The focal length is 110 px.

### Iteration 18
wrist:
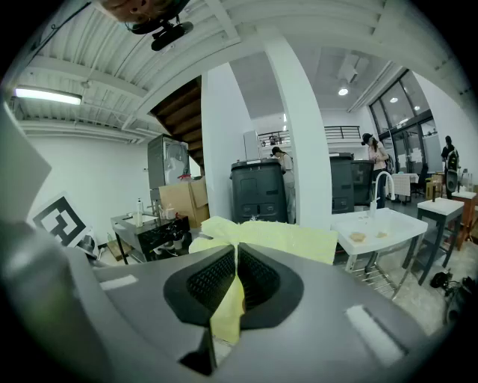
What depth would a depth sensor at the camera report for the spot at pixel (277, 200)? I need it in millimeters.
1060 mm.
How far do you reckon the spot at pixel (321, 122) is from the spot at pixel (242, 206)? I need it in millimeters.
976 mm.

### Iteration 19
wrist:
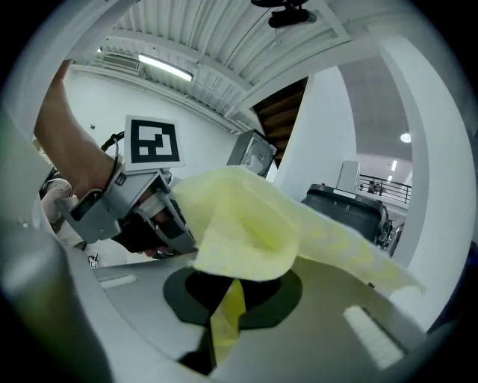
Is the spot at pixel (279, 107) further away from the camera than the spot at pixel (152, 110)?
Nope.
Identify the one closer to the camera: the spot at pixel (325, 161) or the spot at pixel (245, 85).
The spot at pixel (325, 161).
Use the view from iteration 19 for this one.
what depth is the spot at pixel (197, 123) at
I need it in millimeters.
2835 mm.
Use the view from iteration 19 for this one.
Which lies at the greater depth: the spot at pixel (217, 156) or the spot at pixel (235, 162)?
The spot at pixel (217, 156).
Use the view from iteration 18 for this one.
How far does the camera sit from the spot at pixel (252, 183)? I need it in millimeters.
1101 mm.
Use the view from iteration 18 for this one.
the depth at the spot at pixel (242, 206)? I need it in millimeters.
1149 mm.
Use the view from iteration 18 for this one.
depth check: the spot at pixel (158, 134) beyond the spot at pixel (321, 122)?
Yep.
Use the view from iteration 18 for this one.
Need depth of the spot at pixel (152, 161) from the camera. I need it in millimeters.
1590 mm.
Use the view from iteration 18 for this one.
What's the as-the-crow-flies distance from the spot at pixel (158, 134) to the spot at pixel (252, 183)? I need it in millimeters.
2935 mm.
